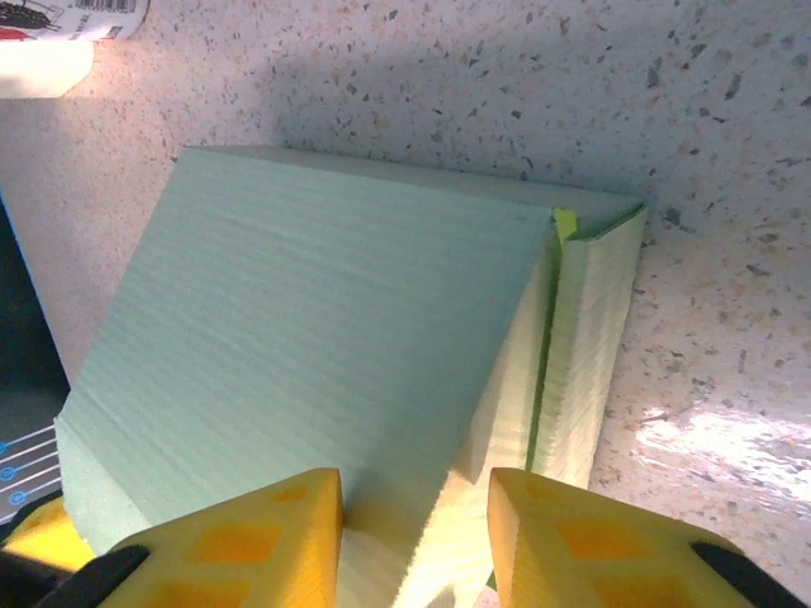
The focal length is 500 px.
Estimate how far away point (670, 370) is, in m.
0.126
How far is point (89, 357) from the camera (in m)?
0.167
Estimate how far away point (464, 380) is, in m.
0.089
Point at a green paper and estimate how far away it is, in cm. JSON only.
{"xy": [304, 317], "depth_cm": 11.6}
